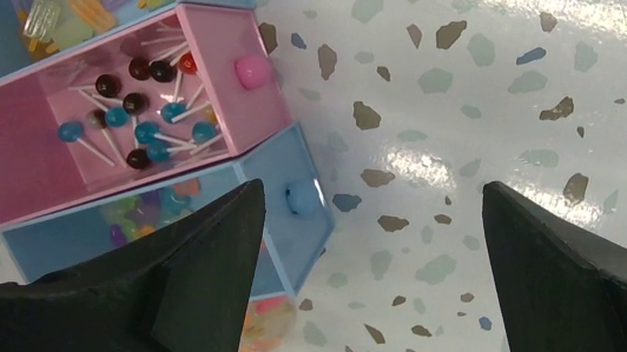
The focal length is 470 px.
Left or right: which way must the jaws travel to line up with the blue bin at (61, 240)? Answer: left
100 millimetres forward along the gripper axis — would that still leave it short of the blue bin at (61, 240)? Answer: no
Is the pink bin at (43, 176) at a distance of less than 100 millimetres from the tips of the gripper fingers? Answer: no
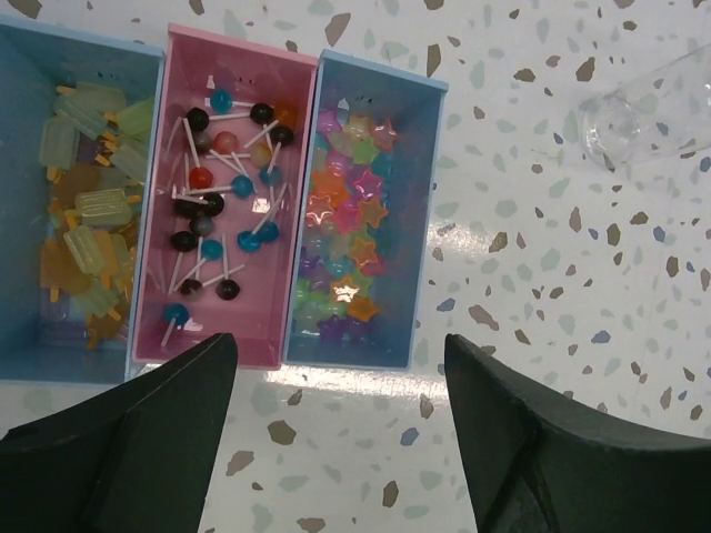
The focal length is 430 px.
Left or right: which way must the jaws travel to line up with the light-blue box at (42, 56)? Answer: left
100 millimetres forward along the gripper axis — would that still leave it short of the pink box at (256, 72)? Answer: yes
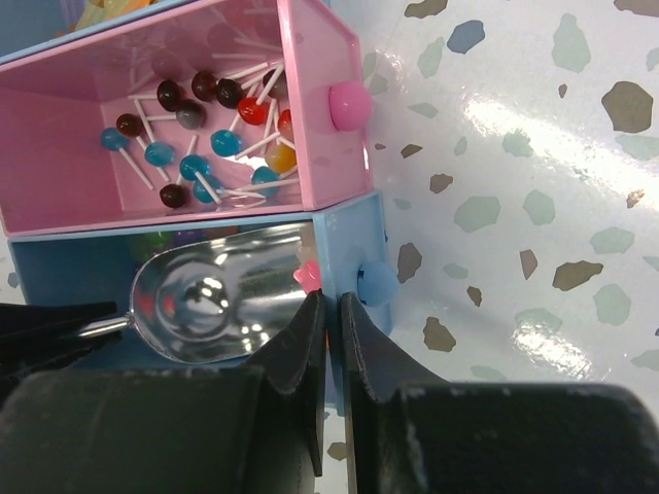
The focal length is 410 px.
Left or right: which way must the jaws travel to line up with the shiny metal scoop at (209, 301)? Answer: left
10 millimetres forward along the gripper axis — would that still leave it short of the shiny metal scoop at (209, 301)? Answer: yes
